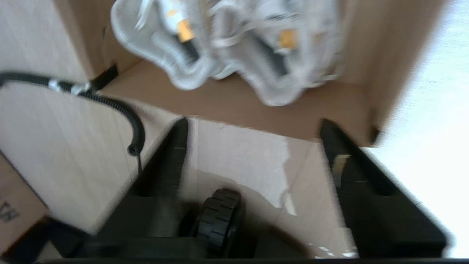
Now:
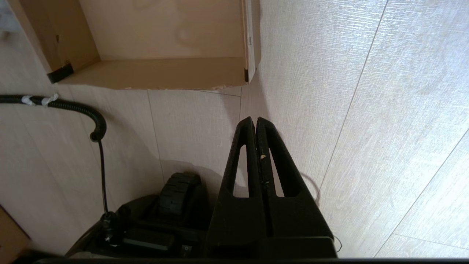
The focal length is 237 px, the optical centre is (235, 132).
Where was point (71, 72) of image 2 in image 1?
[116, 74]
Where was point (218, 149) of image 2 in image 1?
[272, 174]
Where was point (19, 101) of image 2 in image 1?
[46, 84]
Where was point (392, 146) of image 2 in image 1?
out of view
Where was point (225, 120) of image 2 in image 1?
[287, 148]
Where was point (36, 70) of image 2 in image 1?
[67, 53]
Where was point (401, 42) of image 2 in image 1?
out of view
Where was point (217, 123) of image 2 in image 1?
[279, 148]
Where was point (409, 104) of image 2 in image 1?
out of view
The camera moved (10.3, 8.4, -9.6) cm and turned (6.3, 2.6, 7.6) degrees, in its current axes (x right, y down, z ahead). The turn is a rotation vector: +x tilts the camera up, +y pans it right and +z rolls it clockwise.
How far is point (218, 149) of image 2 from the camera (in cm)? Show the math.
In image 1: (272, 174)
Lens distortion: small
Corrected for the turn = (272, 174) rotated by (-6.3, -2.6, -7.6) degrees = (269, 196)
Disparity in x = 269 − 218 = 51 px
Pixels from centre = 269 − 235 = 34 px
Depth = (focal length × move right − pixels from centre × move ahead) / disparity = (237 × 10.3 − 34 × (-9.6)) / 51 = (2441.1 − (-326.4)) / 51 = 2767.5 / 51 = 54.3 cm
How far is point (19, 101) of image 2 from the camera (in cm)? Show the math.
In image 1: (46, 84)
Lens distortion: small
Corrected for the turn = (46, 84) rotated by (-6.3, -2.6, -7.6) degrees = (27, 136)
Disparity in y = 136 − 101 = 35 px
Pixels from centre = 136 − 132 = 4 px
Depth = (focal length × move down − pixels from centre × move ahead) / disparity = (237 × 8.4 − 4 × (-9.6)) / 35 = (1990.8 − (-38.4)) / 35 = 2029.2 / 35 = 58.0 cm
